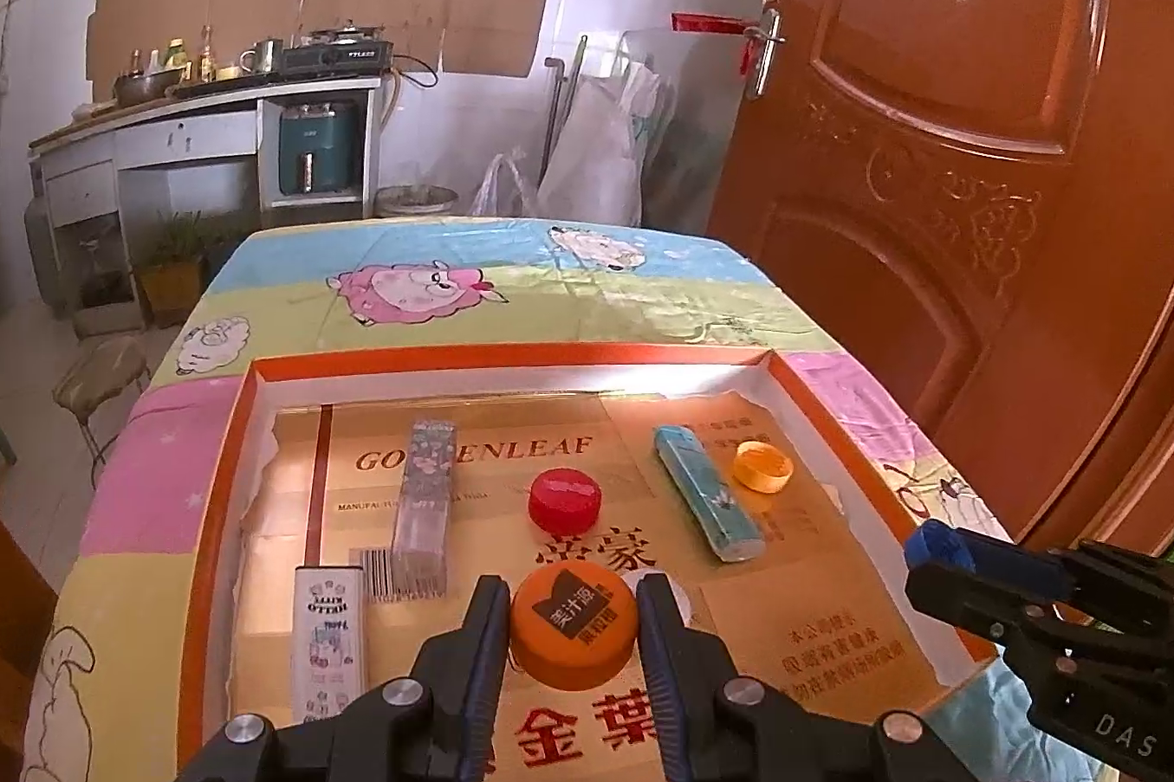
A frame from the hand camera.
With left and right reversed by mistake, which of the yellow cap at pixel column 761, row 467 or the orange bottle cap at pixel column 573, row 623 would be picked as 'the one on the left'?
the yellow cap
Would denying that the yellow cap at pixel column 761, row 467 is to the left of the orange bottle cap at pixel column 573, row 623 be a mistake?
no
